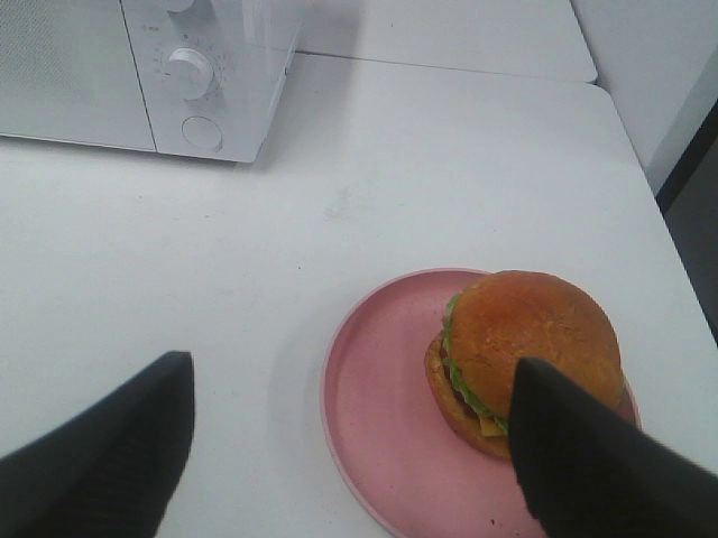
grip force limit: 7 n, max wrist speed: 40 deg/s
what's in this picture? a burger with lettuce sits on a pink plate on a white surface, with a panel with round knobs behind it and two dark gripper fingers in front.
Estimate depth: the pink plate at (383, 393). [centimetres] 38.1
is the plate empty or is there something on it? there's something on it.
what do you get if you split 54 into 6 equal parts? each part is 9.
Range to the burger at (527, 336) (centimetres)? 31.3
Are the camera and the spot at pixel (448, 407) less than 60 centimeters apart? (Y/N) Y
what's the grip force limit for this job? 7 n
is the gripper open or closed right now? it's open, with a wide gap between the fingers.
